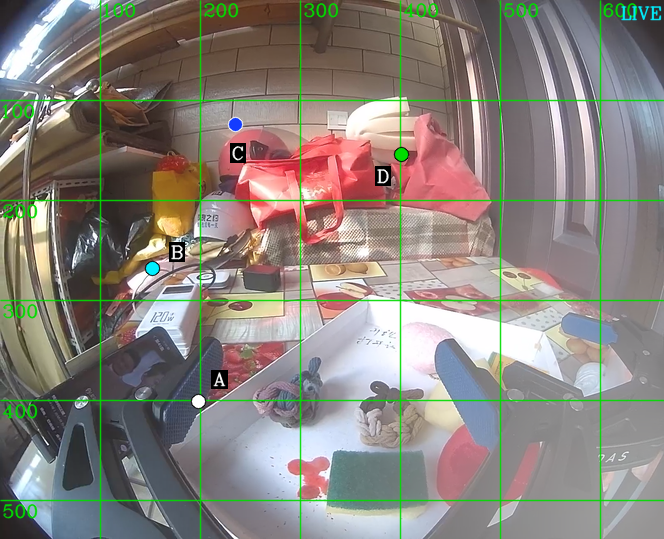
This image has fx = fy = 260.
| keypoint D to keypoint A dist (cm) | 87.4 |
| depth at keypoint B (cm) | 68.7 |
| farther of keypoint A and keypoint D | keypoint D |
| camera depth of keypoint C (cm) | 87.0 |
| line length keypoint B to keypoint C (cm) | 64.6 |
